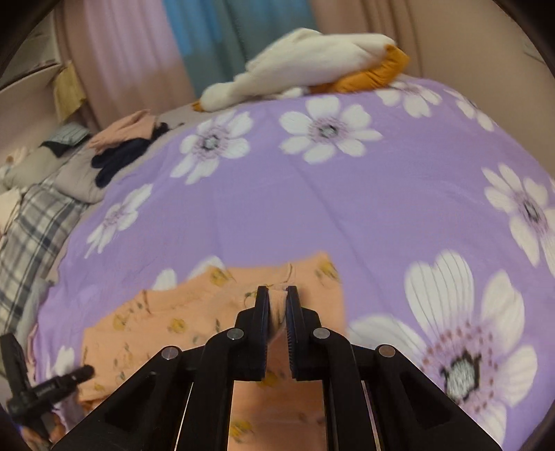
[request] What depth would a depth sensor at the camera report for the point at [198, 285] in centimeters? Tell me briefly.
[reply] 24.0 centimeters or so.
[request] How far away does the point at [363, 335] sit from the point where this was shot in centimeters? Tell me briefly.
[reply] Around 16.1 centimeters.
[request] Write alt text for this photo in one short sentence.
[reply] A black gripper reaches toward a peach-coloured cloth lying on a bed.
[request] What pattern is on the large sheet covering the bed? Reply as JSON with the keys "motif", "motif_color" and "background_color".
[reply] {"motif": "flowers", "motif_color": "white", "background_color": "purple"}
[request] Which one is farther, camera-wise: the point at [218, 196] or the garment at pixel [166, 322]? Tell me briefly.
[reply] Farther: the point at [218, 196]
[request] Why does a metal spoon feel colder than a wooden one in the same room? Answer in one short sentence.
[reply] Metal conducts heat away from your hand faster than wood does.
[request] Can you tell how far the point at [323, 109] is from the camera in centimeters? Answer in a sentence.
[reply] It's about 46.5 centimeters away.
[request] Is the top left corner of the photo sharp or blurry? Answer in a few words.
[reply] Somewhat blurry
